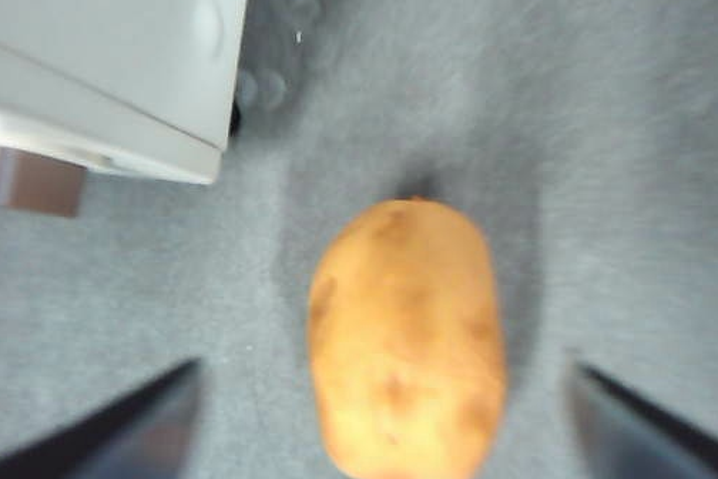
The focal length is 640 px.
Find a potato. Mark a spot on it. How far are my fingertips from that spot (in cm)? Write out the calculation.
Where the fingertips would meet: pixel (394, 372), depth ≈ 13.4 cm
Potato: pixel (403, 321), depth ≈ 18.7 cm
Ahead = object depth - fingertip depth = 18.7 - 13.4 = 5.3 cm
Right of the fingertips ≈ 0.3 cm
Down from the fingertips ≈ -0.5 cm
Straight-line distance = sqrt(ahead^2 + right^2 + down^2) = sqrt(5.3^2 + 0.3^2 + (-0.5)^2) = 5.3 cm
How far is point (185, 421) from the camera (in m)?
0.12
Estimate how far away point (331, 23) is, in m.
0.25
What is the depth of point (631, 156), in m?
0.23
